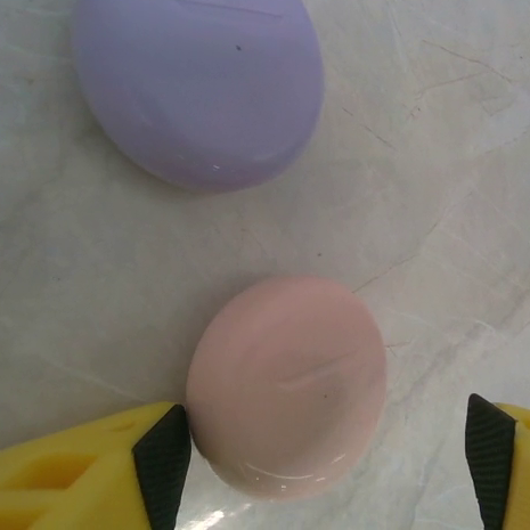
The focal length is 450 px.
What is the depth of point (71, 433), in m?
0.073
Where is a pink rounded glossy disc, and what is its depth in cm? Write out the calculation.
Position in the image: (287, 376)
Edge pixels: (286, 278), (286, 498)
Size in pixels = 498 − 278 = 220 px
Real size ≈ 4.5 cm
Distance = focal length × real size / size in pixels = 450 × 4.5 / 220 = 9.2 cm
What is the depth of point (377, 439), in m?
0.135
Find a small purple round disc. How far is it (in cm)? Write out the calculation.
Position in the image: (201, 74)
Edge pixels: (81, 86), (323, 86)
Size in pixels = 323 − 81 = 242 px
Real size ≈ 4.8 cm
Distance = focal length × real size / size in pixels = 450 × 4.8 / 242 = 8.9 cm
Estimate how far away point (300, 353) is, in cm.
8.9
